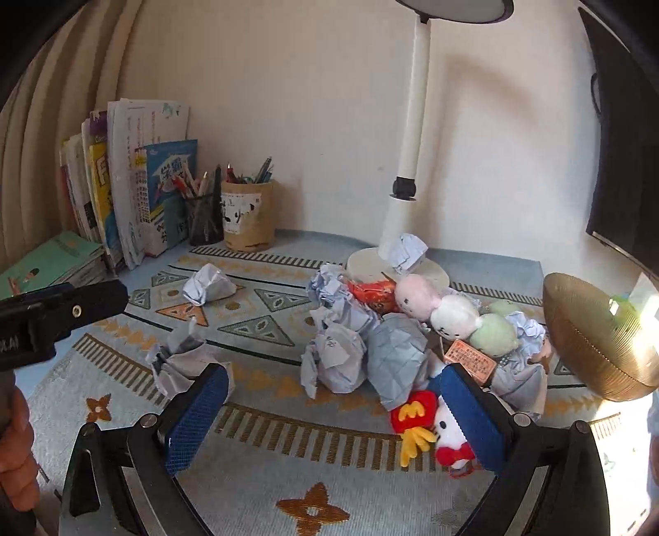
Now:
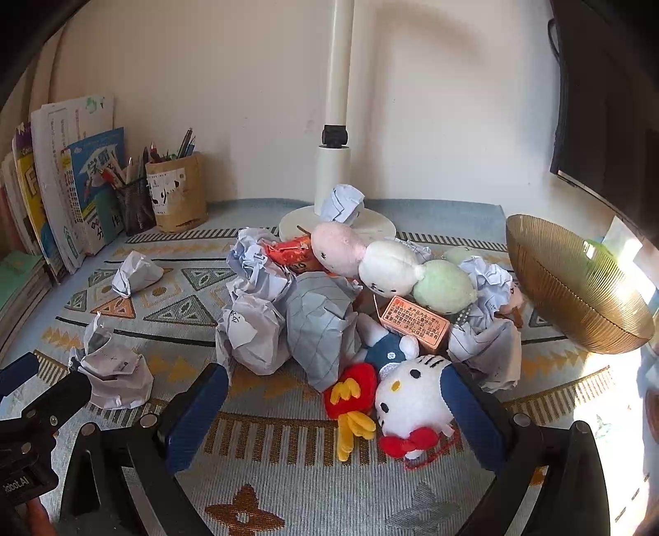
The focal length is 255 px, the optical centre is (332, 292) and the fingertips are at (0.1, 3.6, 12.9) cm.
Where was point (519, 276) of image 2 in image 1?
[550, 329]
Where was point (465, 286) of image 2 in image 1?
[511, 336]
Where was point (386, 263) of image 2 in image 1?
[457, 313]
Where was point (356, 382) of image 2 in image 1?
[420, 404]
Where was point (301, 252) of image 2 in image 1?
[383, 295]
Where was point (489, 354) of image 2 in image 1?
[521, 391]
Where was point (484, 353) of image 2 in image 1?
[518, 390]
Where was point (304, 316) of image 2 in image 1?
[391, 348]
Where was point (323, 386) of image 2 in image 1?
[393, 406]
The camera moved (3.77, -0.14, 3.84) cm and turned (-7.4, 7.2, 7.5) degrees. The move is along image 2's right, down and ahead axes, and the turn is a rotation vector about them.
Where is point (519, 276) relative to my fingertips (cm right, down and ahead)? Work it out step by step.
Match in image 1: (550, 329)
Lens distortion: too large to triangulate
Depth ~ 22.9 cm
Right of the camera ~ 20.9 cm
Down from the camera ~ -1.8 cm
From the fingertips = (right, down, depth) - fingertips = (20.9, -1.8, 22.9) - (0.1, 3.6, 12.9) = (20.8, -5.4, 10.0) cm
Is that point where the fingertips would close? no
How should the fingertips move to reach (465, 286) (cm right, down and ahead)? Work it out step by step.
Match in image 1: (511, 336)
Lens distortion: too large to triangulate
Depth ~ 13.7 cm
Right of the camera ~ 7.9 cm
Down from the camera ~ -0.4 cm
From the fingertips = (right, down, depth) - fingertips = (7.9, -0.4, 13.7) - (0.1, 3.6, 12.9) = (7.8, -4.0, 0.8) cm
Is that point where the fingertips would close? no
